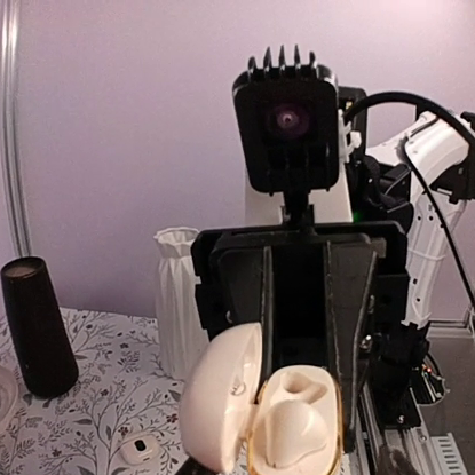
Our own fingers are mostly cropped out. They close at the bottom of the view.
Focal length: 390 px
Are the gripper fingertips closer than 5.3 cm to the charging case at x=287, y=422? Yep
